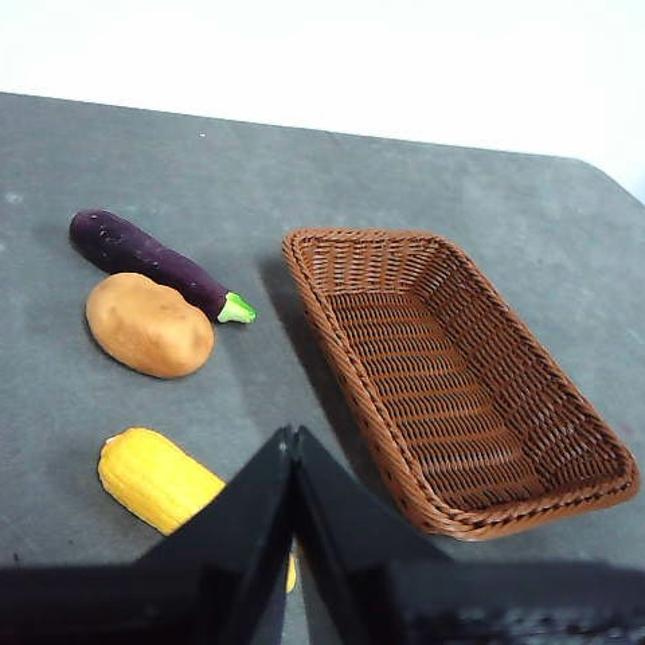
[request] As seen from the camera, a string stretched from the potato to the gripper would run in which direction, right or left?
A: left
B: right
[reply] B
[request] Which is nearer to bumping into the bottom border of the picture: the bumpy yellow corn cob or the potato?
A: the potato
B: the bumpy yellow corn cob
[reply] B
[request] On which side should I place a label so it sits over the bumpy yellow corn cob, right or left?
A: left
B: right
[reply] A
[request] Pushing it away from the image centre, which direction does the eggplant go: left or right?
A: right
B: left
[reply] B
